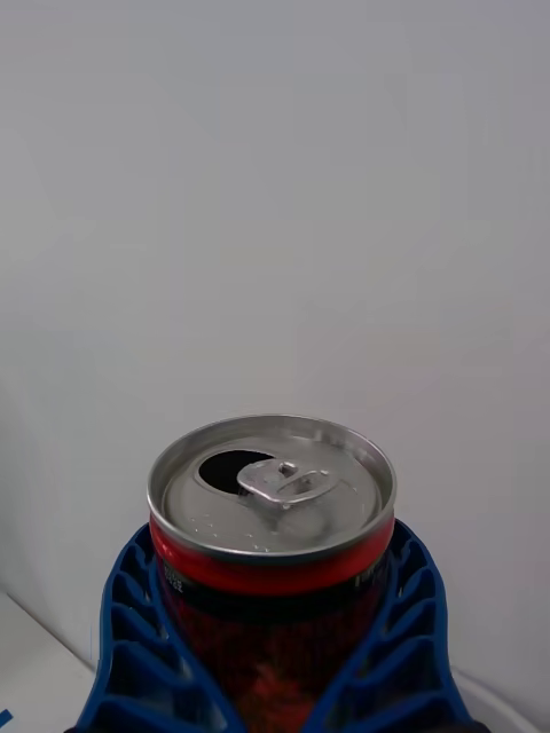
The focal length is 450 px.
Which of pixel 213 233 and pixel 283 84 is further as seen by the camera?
pixel 213 233

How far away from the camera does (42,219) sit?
39.2 cm

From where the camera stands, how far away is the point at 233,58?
24.3 centimetres

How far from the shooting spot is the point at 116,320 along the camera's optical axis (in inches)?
13.62

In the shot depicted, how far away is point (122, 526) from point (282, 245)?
30.3cm

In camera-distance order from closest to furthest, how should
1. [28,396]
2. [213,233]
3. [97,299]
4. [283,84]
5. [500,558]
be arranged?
[500,558] < [283,84] < [213,233] < [97,299] < [28,396]

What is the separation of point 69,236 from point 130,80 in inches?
5.26

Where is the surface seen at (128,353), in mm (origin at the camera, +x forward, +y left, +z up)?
(342, 110, 11)

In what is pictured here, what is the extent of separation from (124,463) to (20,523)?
305mm

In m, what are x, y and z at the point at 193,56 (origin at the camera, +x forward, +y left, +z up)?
(0.259, 0.047, 0.181)

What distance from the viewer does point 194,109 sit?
26.6 cm

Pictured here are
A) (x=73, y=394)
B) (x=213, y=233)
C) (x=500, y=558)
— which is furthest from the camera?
(x=73, y=394)

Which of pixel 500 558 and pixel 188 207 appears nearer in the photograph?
pixel 500 558

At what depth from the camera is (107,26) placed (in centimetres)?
29.8

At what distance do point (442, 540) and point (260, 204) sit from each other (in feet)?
0.646

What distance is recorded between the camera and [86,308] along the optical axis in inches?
14.58

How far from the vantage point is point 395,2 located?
0.190 meters

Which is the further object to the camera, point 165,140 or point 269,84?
point 165,140

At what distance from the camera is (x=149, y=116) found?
0.289 m

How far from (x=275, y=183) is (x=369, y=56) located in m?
0.071

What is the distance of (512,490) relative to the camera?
0.189m

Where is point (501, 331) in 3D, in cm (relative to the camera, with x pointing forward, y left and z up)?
(18.2, -9.3, 1.5)

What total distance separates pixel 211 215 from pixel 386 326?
0.130 meters
